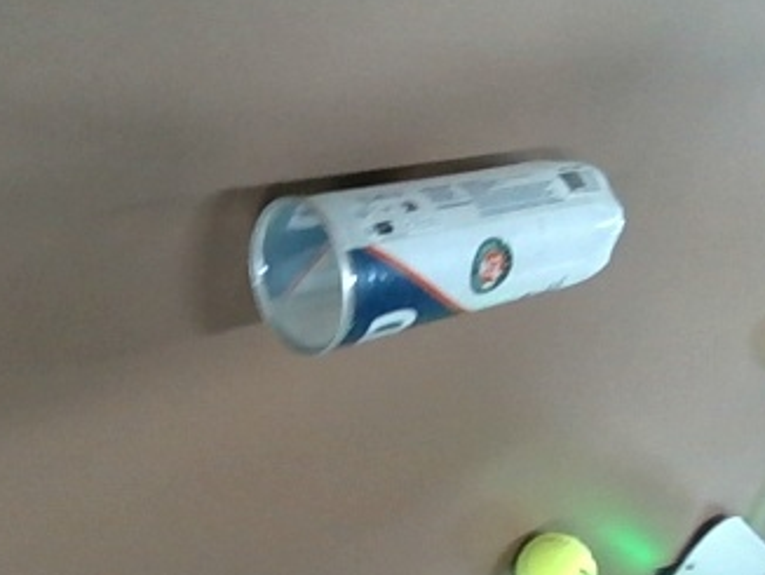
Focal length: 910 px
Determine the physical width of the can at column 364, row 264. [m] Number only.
0.069
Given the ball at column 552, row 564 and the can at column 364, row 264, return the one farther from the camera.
ball
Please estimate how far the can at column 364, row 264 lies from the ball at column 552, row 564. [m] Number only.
0.427
